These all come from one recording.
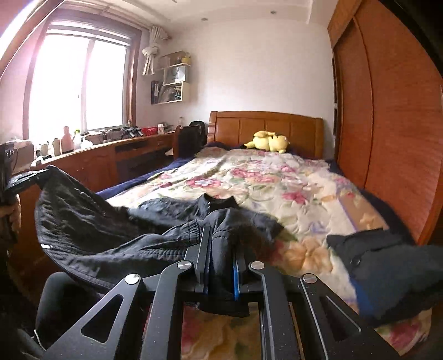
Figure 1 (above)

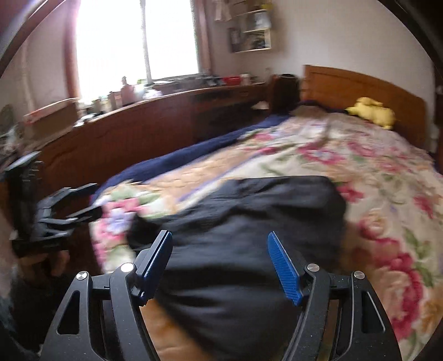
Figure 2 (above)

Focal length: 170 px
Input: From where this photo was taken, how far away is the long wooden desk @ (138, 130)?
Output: 96.5 centimeters
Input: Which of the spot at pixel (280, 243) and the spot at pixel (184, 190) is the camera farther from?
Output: the spot at pixel (184, 190)
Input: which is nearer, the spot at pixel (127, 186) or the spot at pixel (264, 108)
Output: the spot at pixel (127, 186)
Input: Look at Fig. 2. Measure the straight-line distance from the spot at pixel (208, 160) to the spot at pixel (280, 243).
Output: 54.1 centimeters
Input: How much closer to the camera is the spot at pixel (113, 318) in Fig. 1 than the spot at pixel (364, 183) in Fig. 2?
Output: 39.0 centimeters
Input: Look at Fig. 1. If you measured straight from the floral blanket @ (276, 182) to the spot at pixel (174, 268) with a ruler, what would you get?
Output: 89.0 centimeters
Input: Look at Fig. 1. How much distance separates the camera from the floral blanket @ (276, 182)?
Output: 89.9 centimeters
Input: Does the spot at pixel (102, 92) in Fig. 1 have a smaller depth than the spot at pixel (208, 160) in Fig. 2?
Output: no
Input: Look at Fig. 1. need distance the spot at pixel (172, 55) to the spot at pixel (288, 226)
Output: 259.9 centimeters
